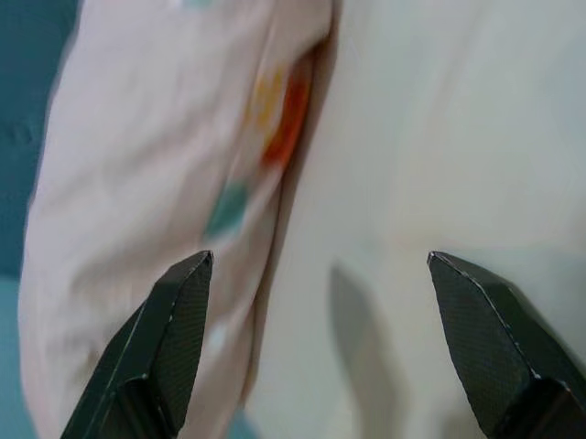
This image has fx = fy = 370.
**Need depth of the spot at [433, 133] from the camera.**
12.9 cm.

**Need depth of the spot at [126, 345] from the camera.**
7.4 cm.

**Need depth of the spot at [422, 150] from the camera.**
13.2 cm.

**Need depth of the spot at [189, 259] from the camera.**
10.9 cm.

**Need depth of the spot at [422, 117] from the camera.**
13.4 cm.

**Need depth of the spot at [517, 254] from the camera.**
10.1 cm.

